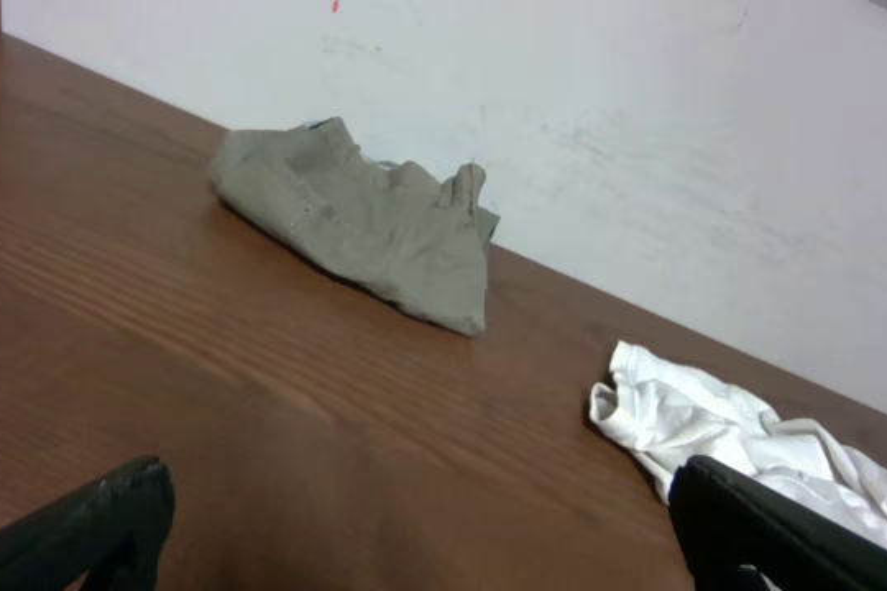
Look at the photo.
Q1. Is the white cloth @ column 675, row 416 still farther away than 50 cm along the line the tool tip is pointing? Reply YES or NO.
A1. NO

Q2. So is the white cloth left of the fingers, or right of them?
A2. right

